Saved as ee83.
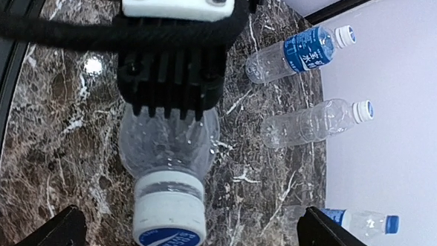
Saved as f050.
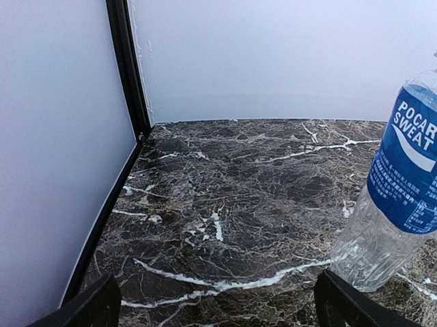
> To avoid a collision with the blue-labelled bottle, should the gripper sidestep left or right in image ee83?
left
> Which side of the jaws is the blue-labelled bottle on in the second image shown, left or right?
right
